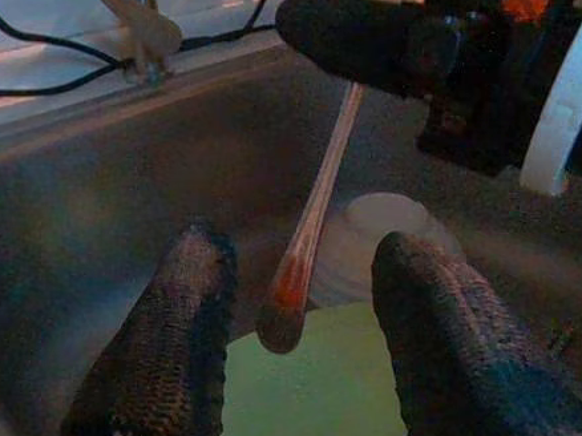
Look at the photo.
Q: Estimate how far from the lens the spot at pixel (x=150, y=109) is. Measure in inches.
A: 16.0in
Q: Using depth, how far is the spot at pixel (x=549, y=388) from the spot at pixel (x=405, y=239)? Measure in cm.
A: 3.9cm
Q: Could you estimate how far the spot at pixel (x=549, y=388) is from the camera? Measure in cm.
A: 6.2cm
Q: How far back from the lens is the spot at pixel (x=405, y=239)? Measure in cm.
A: 9.7cm
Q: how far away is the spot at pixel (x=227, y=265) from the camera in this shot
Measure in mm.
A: 90mm
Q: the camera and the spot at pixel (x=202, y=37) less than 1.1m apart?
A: Yes
